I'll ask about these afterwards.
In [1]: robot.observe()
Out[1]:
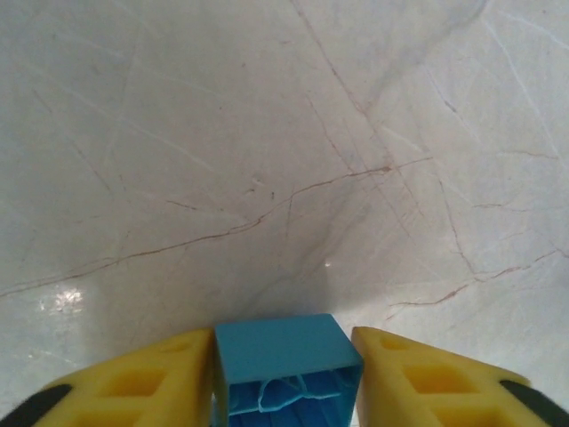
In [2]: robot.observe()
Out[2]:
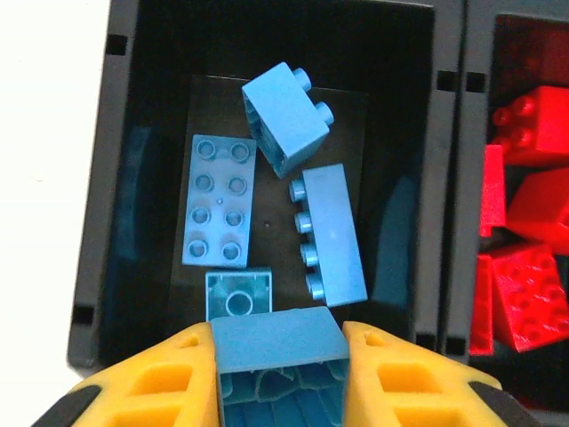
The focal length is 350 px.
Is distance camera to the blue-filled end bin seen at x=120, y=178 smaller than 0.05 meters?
no
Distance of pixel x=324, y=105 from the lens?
0.133 meters
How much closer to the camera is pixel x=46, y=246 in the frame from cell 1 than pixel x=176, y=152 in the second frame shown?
0.103 meters
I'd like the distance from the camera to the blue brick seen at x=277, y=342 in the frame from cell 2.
0.086 meters
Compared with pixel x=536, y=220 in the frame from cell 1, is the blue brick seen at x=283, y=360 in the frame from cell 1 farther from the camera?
no
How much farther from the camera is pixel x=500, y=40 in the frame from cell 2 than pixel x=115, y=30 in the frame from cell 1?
0.072 meters
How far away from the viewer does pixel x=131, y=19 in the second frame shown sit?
0.115 meters
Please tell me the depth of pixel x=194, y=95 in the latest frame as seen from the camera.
0.190 meters
